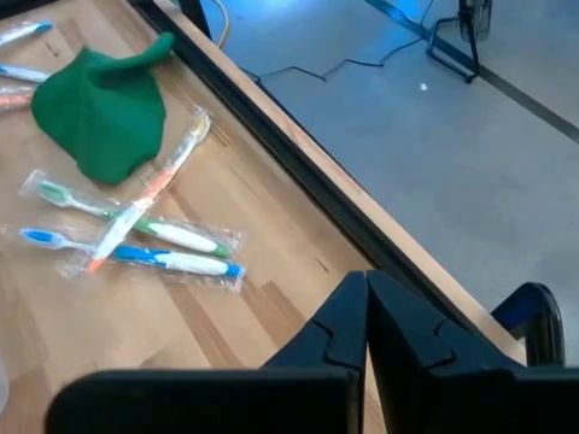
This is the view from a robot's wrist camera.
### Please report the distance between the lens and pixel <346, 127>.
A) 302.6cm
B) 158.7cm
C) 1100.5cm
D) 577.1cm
B

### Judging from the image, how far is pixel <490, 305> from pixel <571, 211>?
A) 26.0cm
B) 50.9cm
B

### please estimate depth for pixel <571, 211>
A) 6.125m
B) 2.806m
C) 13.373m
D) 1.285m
D

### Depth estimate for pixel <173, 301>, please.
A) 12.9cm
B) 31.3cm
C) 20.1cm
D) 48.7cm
B

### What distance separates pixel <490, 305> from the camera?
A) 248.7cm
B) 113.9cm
B

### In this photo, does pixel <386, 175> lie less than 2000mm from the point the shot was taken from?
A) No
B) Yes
B

